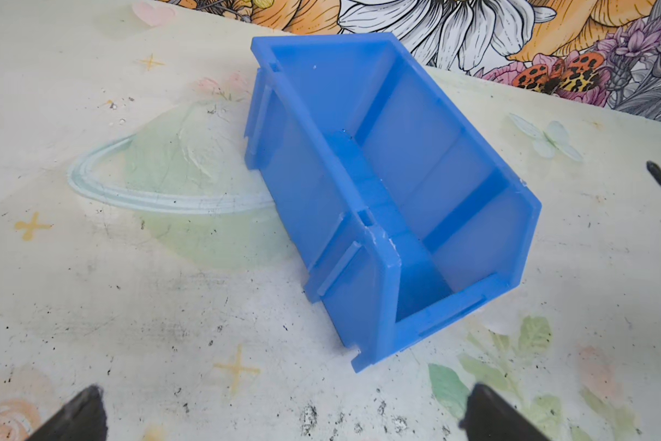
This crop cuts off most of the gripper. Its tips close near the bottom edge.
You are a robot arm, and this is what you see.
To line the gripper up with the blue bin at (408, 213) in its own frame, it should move 12.7 cm to the right and 9.4 cm down.
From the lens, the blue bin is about 38.2 cm away.
